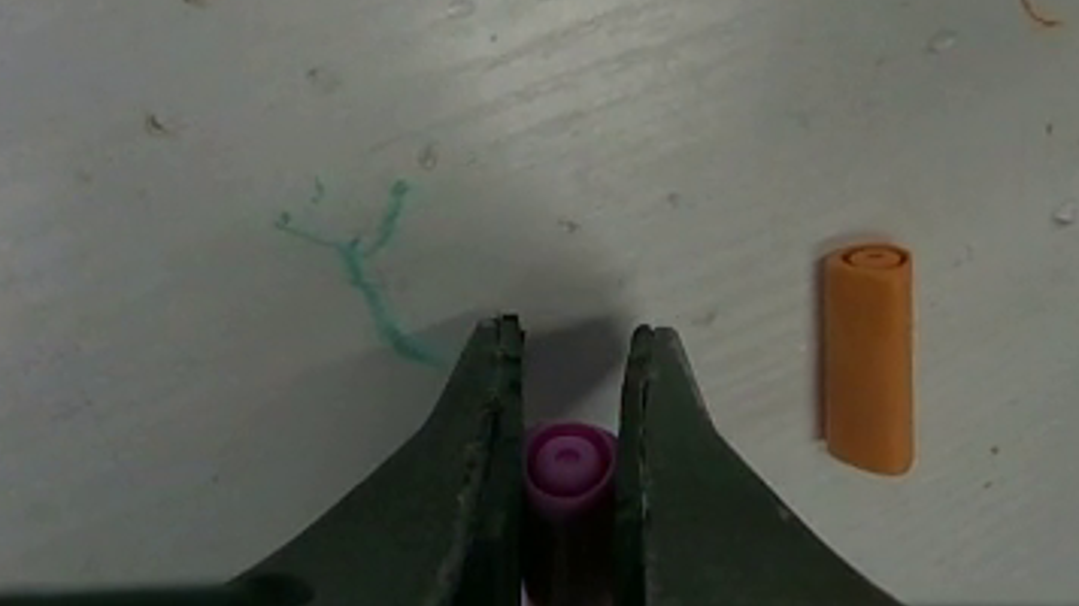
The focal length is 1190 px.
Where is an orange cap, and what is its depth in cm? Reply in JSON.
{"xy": [868, 280], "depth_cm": 15.9}
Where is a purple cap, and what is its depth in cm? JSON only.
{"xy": [571, 456], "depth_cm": 12.1}
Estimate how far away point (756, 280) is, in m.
0.16
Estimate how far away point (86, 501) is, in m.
0.14
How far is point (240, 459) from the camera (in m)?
0.14
